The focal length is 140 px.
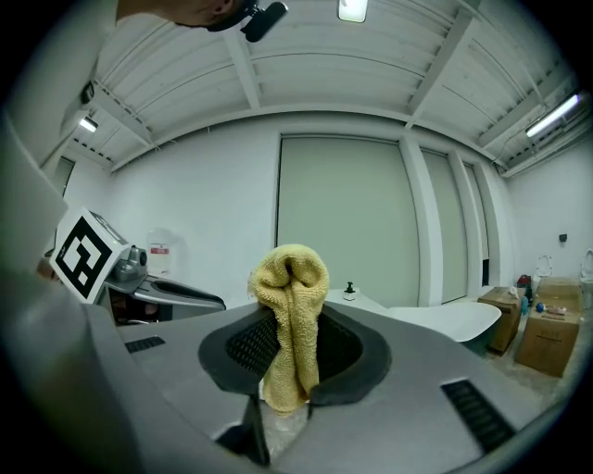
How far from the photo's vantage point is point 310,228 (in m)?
1.373

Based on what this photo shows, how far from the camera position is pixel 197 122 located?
1305 mm

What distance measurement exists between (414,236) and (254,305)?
1805mm

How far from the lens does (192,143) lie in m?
1.474

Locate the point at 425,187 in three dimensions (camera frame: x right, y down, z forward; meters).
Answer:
(1.446, -0.540, 1.230)

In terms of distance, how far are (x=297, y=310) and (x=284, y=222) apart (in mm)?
1332

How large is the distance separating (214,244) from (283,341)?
1412 millimetres

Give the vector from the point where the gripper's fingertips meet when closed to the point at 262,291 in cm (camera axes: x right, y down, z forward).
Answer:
(-1.7, -1.6, -2.0)

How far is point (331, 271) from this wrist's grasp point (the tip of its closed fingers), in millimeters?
1274

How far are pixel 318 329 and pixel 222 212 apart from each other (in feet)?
4.757

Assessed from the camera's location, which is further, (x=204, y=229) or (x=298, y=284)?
(x=204, y=229)

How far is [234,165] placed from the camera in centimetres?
135.8

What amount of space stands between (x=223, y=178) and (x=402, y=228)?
2.012m

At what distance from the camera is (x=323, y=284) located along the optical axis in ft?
0.284

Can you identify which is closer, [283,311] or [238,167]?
[283,311]

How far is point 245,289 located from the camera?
1163 mm

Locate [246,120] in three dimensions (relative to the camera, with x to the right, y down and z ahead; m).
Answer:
(-0.681, -1.475, 1.455)

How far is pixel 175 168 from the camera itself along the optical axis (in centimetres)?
142.7

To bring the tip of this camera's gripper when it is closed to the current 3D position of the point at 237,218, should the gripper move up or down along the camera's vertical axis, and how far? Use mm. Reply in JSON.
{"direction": "up", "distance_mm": 213}

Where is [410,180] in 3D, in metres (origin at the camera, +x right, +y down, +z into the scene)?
(1.362, -0.661, 1.393)

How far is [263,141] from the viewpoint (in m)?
1.381

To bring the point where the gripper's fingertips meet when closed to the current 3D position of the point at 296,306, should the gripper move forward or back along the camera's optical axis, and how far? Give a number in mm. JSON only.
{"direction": "back", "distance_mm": 25}

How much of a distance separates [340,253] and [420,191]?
118.1cm

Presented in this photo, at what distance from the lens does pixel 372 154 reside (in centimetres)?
146.9

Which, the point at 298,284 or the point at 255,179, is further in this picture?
the point at 255,179
